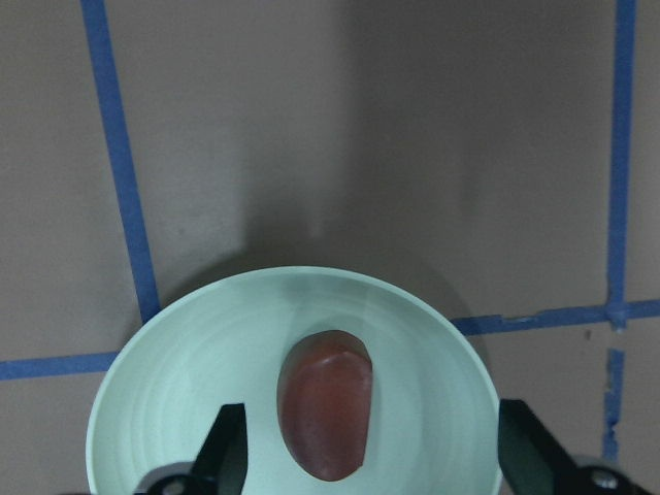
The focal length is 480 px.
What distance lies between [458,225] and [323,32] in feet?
0.361

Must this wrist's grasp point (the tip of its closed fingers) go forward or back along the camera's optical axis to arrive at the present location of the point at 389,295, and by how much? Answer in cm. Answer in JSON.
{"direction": "forward", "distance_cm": 5.6}

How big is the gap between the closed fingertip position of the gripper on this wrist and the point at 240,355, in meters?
0.096

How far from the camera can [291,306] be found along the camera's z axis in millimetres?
232

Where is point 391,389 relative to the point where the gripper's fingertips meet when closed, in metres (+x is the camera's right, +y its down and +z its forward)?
(0.018, 0.015, 0.087)

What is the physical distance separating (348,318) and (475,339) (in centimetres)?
7.0

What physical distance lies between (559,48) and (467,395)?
0.170 metres

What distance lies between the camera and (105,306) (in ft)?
0.766

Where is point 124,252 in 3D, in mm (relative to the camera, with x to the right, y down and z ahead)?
(-100, 1, 228)

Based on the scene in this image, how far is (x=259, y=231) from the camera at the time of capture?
0.230m

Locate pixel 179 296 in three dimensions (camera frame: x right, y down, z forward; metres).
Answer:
(-0.075, 0.023, 0.235)

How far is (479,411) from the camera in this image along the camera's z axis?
23.7cm

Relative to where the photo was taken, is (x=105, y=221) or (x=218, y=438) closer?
(x=218, y=438)

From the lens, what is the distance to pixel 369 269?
0.782ft

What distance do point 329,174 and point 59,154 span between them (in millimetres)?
123

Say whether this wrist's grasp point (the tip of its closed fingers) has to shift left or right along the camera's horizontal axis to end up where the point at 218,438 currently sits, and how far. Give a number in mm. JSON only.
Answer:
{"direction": "left", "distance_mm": 43}

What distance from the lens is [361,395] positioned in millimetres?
208

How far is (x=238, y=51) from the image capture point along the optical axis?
8.35 inches

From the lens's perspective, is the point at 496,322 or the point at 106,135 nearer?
the point at 106,135

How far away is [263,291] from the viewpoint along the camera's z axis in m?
0.222

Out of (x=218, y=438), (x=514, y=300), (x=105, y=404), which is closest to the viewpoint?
(x=218, y=438)

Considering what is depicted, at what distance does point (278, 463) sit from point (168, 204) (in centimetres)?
14.5

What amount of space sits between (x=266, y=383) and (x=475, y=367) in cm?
10.3

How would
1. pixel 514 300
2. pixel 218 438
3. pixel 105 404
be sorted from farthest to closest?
1. pixel 514 300
2. pixel 105 404
3. pixel 218 438

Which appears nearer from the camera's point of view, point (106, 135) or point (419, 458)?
point (106, 135)

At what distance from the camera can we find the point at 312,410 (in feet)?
0.674

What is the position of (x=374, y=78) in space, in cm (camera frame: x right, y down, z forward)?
(1.9, -7.8, 21.9)
